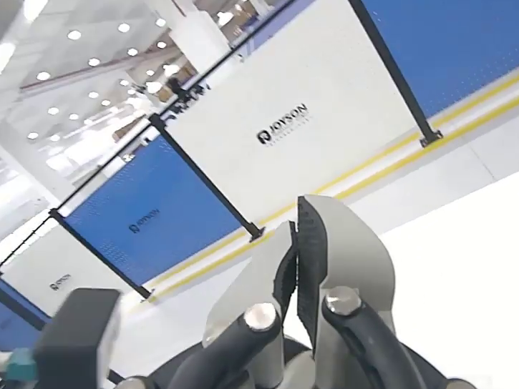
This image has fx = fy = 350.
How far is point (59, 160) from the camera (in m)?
4.944
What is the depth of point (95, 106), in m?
5.348
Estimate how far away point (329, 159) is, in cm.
208.4
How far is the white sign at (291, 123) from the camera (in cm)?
206.3
